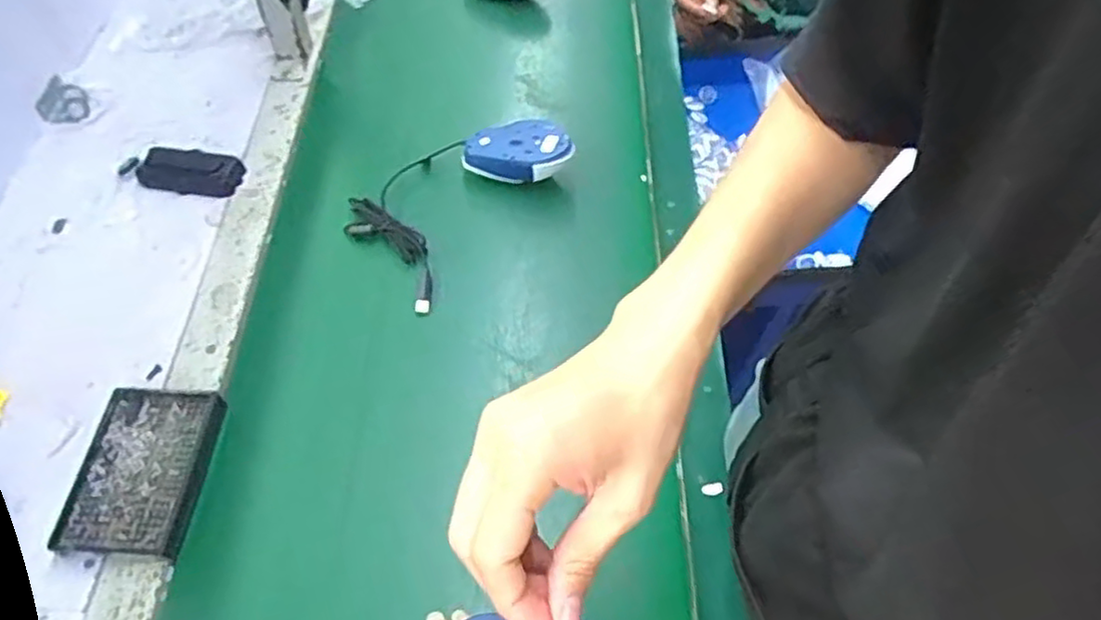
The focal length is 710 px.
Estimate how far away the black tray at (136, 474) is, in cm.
57.6
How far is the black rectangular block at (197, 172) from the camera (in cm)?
76.3
